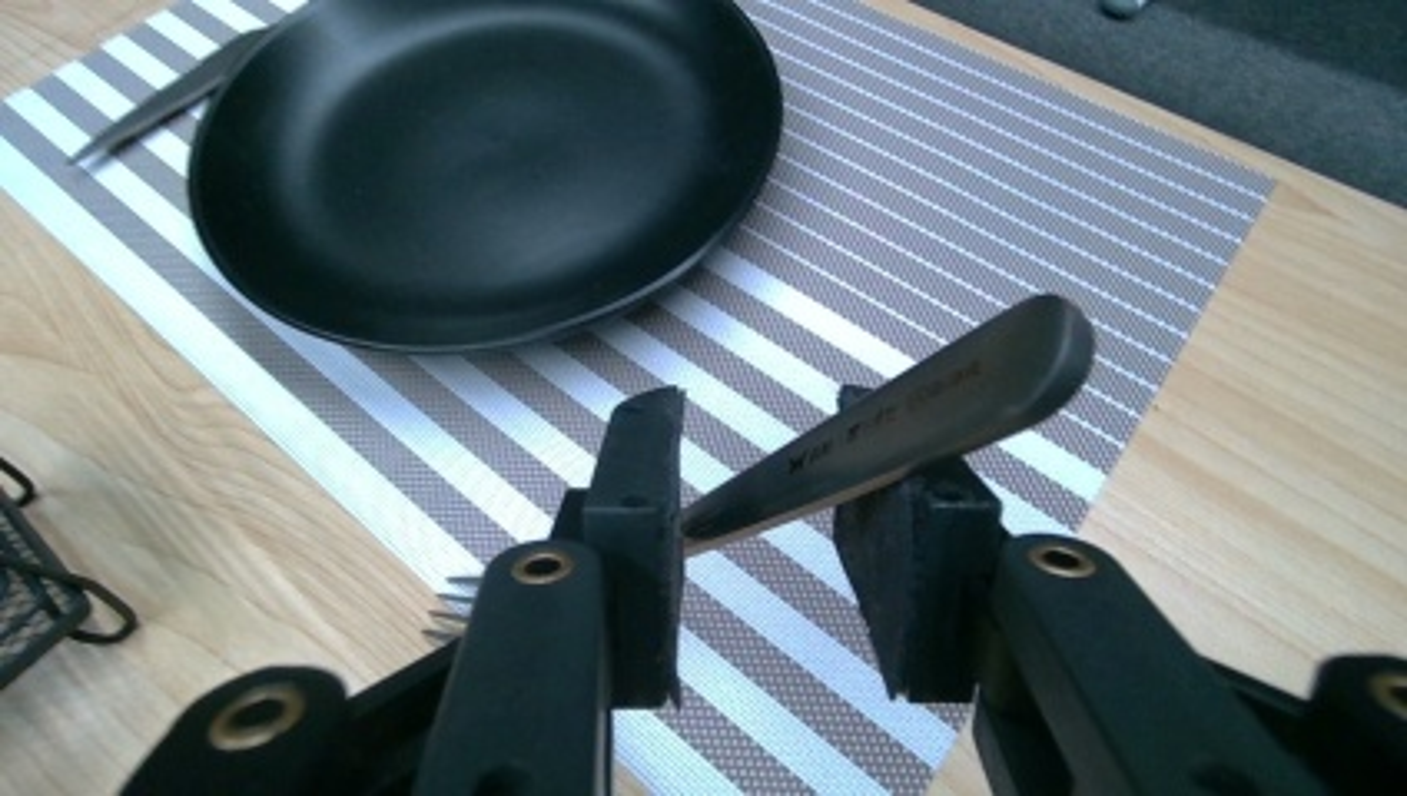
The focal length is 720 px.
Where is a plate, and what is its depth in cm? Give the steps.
Location: (482, 150)
Edge pixels: (194, 175), (764, 175)
Span in the image = 764 - 194 = 570 px
True span ≈ 19.8 cm
Depth = focal length · true span / span in the image = 720 · 19.8 / 570 = 25.0 cm
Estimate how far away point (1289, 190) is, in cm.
26.7
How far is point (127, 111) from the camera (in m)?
0.307
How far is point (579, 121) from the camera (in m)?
0.283
